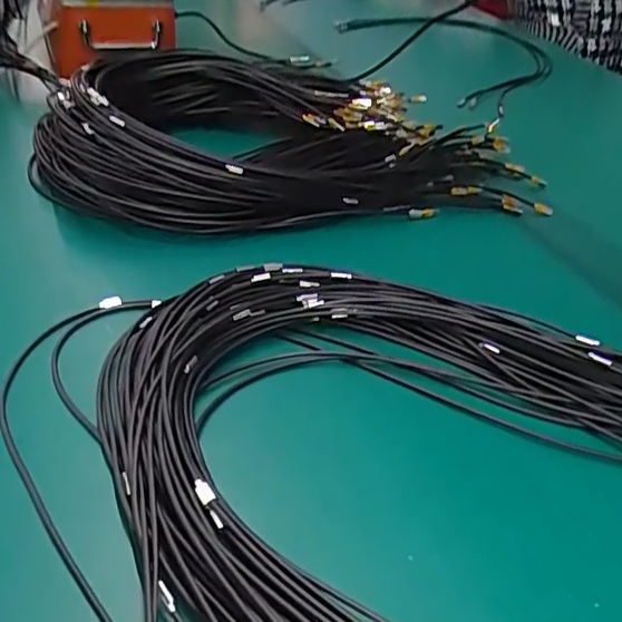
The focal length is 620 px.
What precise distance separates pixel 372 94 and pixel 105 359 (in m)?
0.526

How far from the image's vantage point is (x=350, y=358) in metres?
0.484

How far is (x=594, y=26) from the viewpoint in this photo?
1.394 meters

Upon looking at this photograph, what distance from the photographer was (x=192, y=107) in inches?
29.62

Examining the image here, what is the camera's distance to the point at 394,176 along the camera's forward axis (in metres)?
0.717

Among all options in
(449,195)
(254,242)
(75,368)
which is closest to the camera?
(75,368)

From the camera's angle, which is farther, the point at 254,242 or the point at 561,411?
the point at 254,242

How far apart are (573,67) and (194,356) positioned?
1.321m

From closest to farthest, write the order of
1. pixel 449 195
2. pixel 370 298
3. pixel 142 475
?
pixel 142 475, pixel 370 298, pixel 449 195

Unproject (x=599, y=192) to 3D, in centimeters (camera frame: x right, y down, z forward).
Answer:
(78.1, -32.2, 168.9)

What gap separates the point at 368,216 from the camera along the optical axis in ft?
2.145

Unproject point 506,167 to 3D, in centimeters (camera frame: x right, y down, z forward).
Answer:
(24.1, -17.6, 76.7)

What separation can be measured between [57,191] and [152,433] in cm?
37.9

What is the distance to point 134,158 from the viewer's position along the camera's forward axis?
58.1 centimetres

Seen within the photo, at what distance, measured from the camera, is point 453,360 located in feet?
1.613

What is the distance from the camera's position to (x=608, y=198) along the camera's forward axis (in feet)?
5.601

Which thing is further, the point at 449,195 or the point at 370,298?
the point at 449,195

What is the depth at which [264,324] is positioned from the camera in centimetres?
49.0

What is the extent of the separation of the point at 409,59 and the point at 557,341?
22.71 inches

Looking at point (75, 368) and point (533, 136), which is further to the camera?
point (533, 136)

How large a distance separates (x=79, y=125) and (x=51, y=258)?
16.3 centimetres

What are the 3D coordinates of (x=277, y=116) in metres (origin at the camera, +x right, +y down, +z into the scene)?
(-0.044, -0.249, 0.798)

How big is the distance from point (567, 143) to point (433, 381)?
131.9cm
